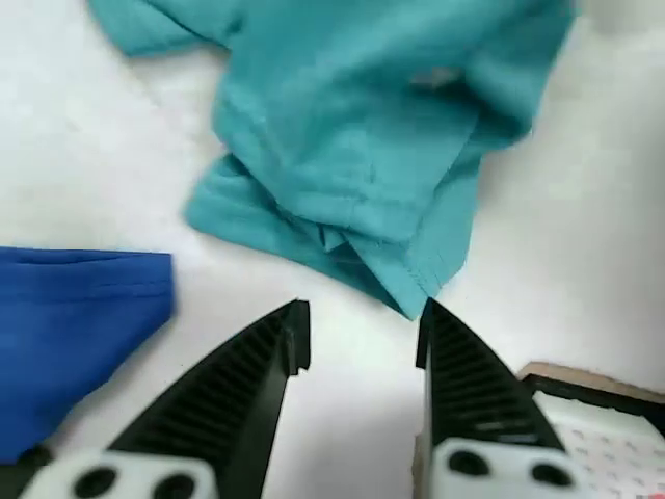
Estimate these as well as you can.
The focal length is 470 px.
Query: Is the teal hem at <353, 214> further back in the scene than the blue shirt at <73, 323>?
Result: no
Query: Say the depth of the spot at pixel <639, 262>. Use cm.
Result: 19.0 cm
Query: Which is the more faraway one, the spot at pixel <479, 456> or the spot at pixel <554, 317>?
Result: the spot at pixel <554, 317>
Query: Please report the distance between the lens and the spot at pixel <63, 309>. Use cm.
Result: 21.8 cm
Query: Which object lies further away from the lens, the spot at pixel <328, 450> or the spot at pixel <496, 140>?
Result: the spot at pixel <328, 450>
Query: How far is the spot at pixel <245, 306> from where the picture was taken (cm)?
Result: 21.5 cm
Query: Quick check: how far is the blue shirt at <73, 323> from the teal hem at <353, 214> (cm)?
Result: 14.4 cm
